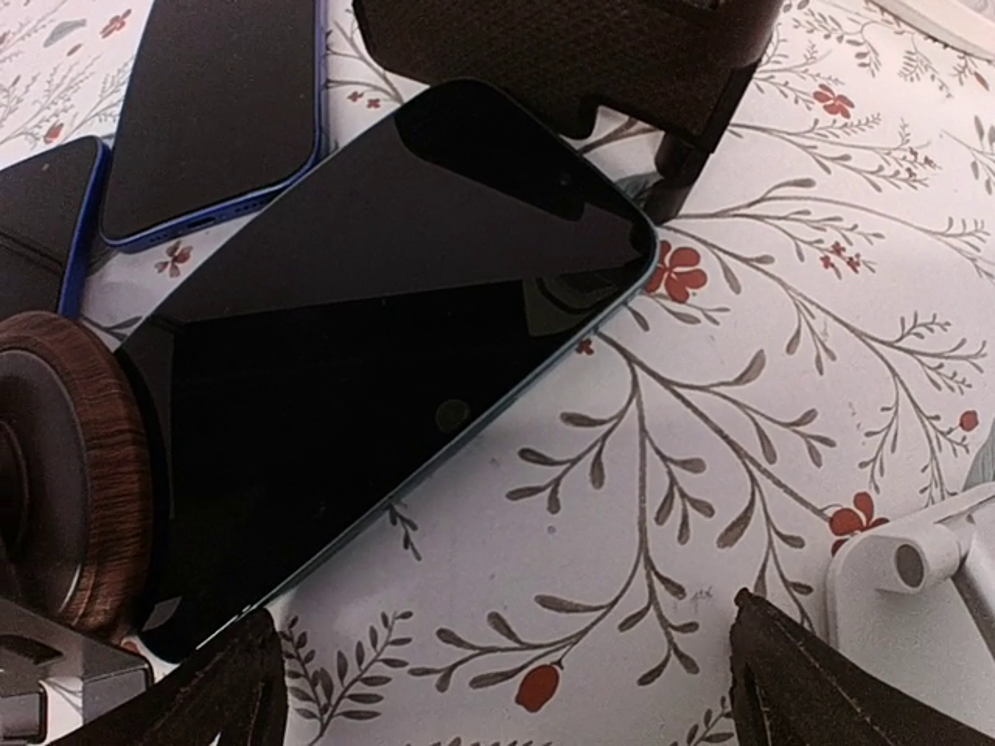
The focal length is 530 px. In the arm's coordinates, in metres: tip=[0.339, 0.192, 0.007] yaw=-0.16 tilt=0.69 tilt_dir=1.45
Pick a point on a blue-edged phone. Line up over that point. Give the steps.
Blue-edged phone: at (218, 117)
Going straight down, the gripper lands at: (507, 636)
Error right in the image ≈ -0.075 m
Error up in the image ≈ 0.127 m
Image right, in the arm's axes = (cos(yaw), sin(yaw)) = (cos(-0.16), sin(-0.16)) = (0.987, -0.159)
Image up, in the arm's axes = (-sin(yaw), cos(yaw)) = (0.159, 0.987)
Move = error right × image right + error up × image up = -0.075 × (0.987, -0.159) + 0.127 × (0.159, 0.987) = (-0.054, 0.137) m
New position = tip + move = (0.339, 0.192) + (-0.054, 0.137) = (0.285, 0.329) m
Length of the move = √((-0.054)² + 0.137²) = 0.147 m
Lined up to begin with (within 0.02 m)? 0.147 ≥ 0.02, so no
